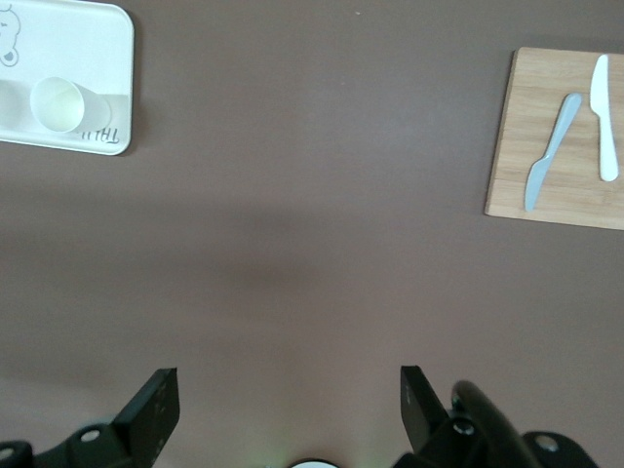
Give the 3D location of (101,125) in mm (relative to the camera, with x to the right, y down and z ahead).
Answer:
(-332, -173, 585)

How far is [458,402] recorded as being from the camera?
0.113 metres

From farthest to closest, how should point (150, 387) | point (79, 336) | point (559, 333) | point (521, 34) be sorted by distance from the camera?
point (79, 336), point (559, 333), point (521, 34), point (150, 387)

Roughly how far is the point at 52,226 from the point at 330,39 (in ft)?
1.810

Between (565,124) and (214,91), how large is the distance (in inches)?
20.53

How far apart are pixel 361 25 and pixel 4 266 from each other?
722 mm

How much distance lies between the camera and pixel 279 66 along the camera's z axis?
0.565 meters

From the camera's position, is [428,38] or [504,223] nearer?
[428,38]

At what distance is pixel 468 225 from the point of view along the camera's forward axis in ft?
1.932

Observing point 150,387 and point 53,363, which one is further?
point 53,363

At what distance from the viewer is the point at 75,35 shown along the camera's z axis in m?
0.574

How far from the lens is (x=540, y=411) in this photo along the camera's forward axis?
0.636 meters

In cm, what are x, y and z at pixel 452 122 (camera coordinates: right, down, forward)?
(20.8, -17.0, 56.3)

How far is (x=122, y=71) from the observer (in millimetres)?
579

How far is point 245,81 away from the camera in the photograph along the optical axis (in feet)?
1.879

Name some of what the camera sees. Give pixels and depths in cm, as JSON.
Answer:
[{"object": "tray", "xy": [88, 38], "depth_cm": 57.4}]

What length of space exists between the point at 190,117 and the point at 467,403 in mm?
585

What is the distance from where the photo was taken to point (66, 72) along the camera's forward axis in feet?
1.924
